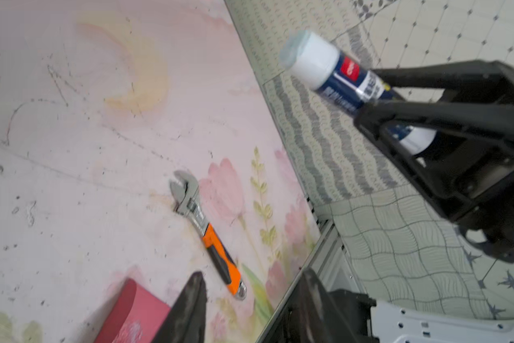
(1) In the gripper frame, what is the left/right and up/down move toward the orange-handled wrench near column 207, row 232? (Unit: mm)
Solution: The gripper should go 68 mm to the left and 219 mm down.
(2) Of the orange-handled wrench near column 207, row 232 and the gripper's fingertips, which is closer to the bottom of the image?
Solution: The gripper's fingertips are nearer the bottom of the image than the orange-handled wrench near column 207, row 232.
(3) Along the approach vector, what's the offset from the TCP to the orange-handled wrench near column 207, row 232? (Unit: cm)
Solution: The orange-handled wrench near column 207, row 232 is 23.5 cm ahead.
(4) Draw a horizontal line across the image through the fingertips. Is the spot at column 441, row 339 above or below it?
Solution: The spot at column 441, row 339 appears below the fingertips in the image.
